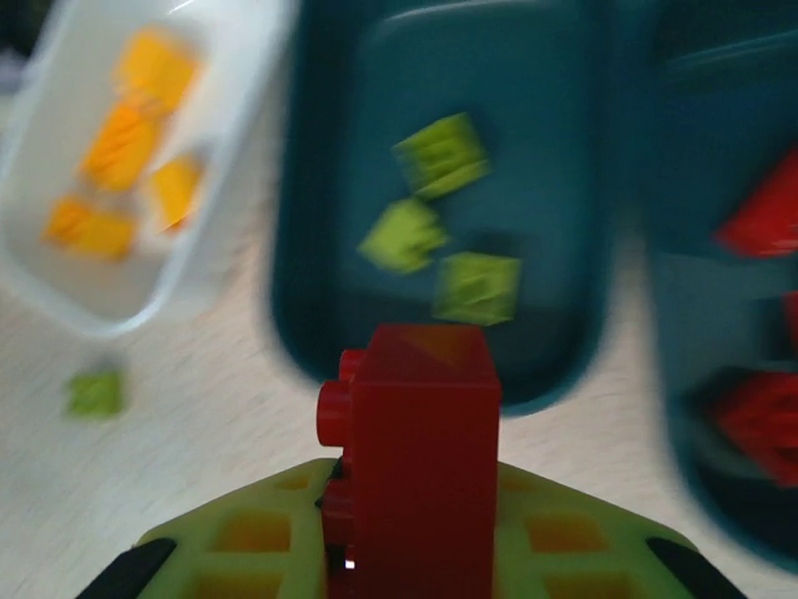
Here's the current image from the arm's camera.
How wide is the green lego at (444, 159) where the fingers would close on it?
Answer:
46 mm
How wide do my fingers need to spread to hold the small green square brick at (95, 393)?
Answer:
34 mm, roughly.
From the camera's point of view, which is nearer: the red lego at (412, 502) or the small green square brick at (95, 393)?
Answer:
That would be the red lego.
